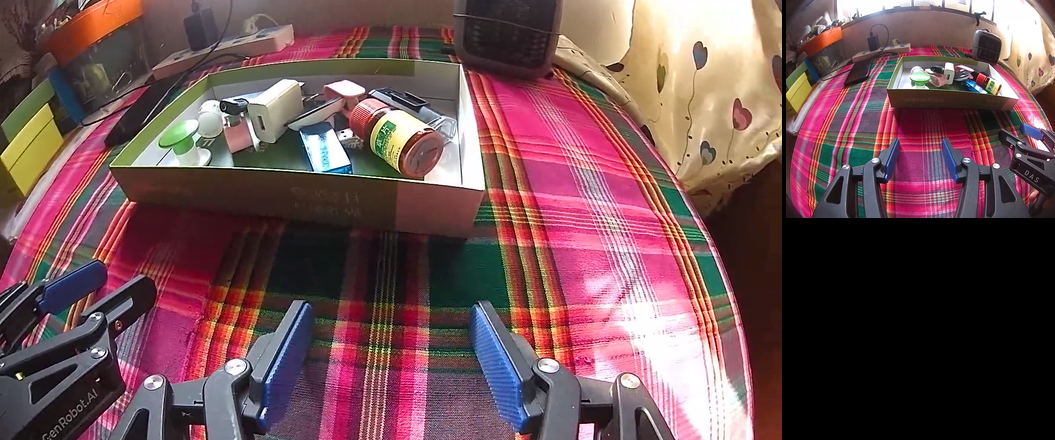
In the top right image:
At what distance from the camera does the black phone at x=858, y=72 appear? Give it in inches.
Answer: About 9.5 inches.
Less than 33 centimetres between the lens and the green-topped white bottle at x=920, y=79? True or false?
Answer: True.
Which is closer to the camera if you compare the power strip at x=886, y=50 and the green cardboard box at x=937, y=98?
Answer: The green cardboard box.
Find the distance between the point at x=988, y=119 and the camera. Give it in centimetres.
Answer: About 14.6 centimetres.
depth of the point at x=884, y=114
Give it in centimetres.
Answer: About 15.6 centimetres.
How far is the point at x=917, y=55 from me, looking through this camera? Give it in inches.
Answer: About 12.7 inches.
